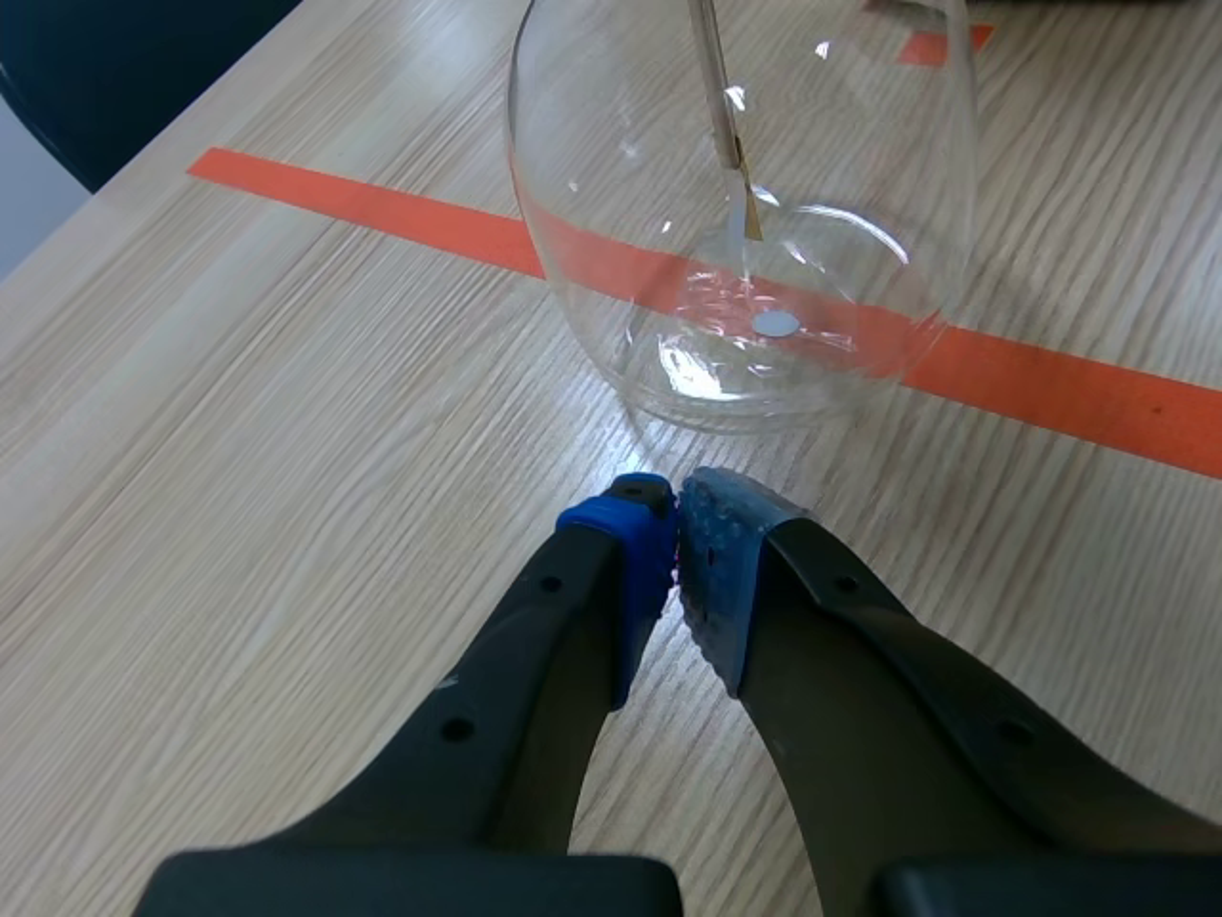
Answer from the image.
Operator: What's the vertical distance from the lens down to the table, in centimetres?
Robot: 15.1 cm.
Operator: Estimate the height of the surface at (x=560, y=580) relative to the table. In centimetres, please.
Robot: 7.2 cm.
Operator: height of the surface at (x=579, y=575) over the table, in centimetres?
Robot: 7.1 cm.
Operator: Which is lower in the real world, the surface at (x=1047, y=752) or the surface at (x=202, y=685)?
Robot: The surface at (x=202, y=685).
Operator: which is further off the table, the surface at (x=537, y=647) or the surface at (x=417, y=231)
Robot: The surface at (x=537, y=647).
